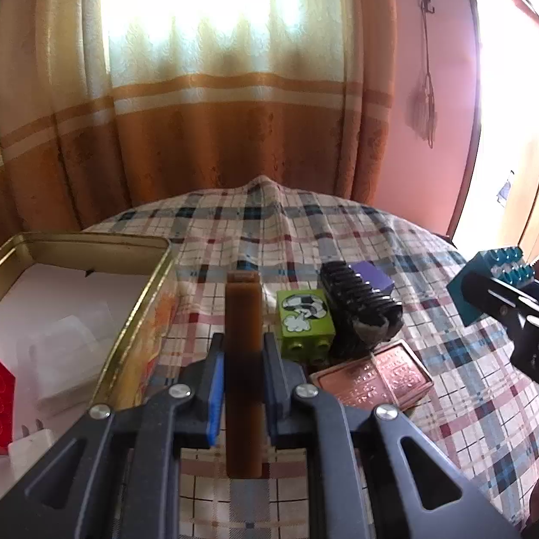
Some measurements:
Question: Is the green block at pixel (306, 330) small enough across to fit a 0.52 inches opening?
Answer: No

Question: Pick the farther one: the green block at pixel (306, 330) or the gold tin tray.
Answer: gold tin tray

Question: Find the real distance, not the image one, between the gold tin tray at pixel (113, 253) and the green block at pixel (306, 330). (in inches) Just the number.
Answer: 6.5

